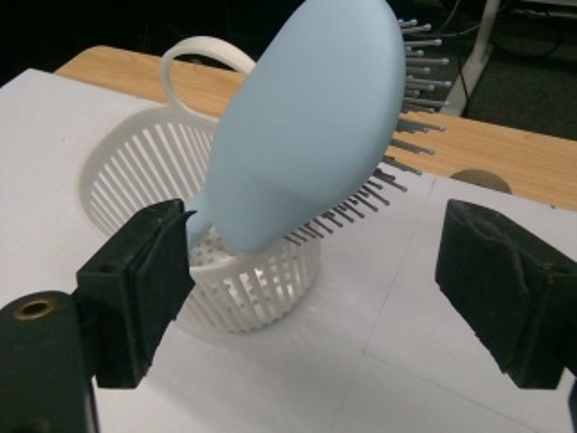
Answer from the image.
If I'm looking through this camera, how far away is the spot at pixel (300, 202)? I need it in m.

0.129

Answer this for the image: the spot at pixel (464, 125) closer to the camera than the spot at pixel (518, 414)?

nope

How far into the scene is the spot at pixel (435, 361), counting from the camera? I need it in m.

0.222

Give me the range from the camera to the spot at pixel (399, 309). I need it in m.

0.242

